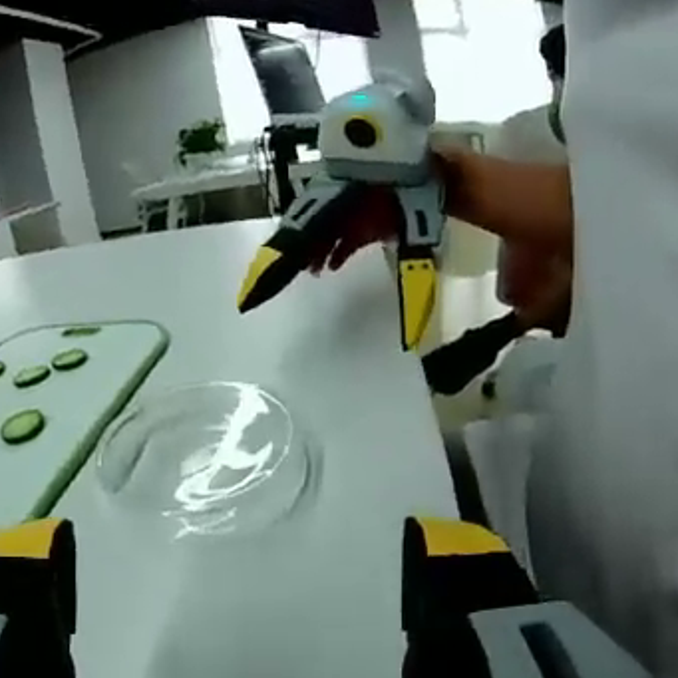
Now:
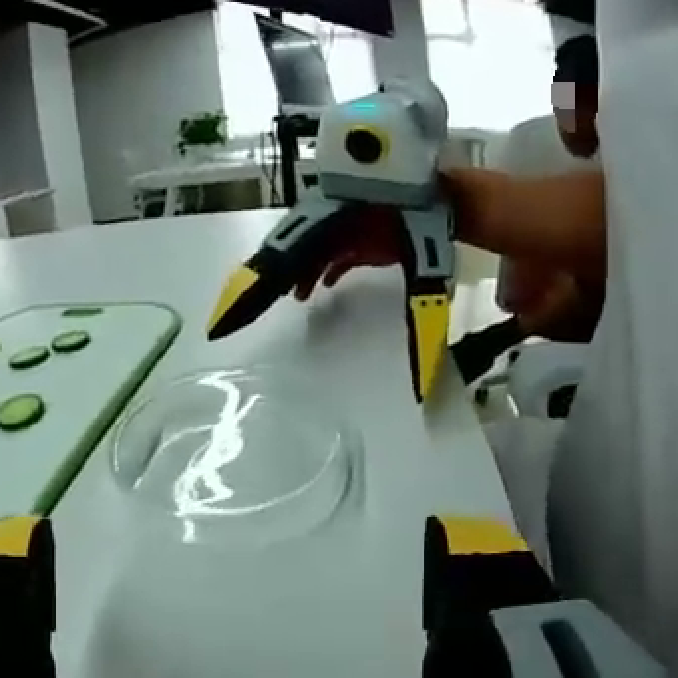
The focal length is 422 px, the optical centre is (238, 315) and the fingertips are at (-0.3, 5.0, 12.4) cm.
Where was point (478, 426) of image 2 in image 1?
[437, 426]
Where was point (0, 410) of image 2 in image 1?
[6, 426]
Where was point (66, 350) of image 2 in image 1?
[66, 368]
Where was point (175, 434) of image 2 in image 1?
[159, 441]
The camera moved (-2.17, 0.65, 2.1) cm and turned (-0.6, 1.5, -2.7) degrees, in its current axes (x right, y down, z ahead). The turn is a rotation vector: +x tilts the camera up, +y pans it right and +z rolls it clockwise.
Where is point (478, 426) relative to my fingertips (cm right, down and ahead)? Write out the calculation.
In image 1: (437, 426)
Lens distortion: too large to triangulate
Depth by eye ≈ 17.9 cm
Right of the camera ≈ 11.9 cm
Down from the camera ≈ 5.5 cm
From the fingertips = (right, down, depth) − fingertips = (11.9, 5.5, 17.9) − (-0.3, 5.0, 12.4) = (12.2, 0.5, 5.5) cm
If I closed now, would that point be between the fingertips? no
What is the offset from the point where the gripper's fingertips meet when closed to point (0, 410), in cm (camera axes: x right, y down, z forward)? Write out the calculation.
In image 1: (6, 426)
Lens distortion: too large to triangulate
Depth by eye ≈ 21.6 cm
Right of the camera ≈ -14.0 cm
Down from the camera ≈ 5.6 cm
From the fingertips = (right, down, depth) − fingertips = (-14.0, 5.6, 21.6) − (-0.3, 5.0, 12.4) = (-13.7, 0.6, 9.2) cm
If I closed now, would that point be between the fingertips? no
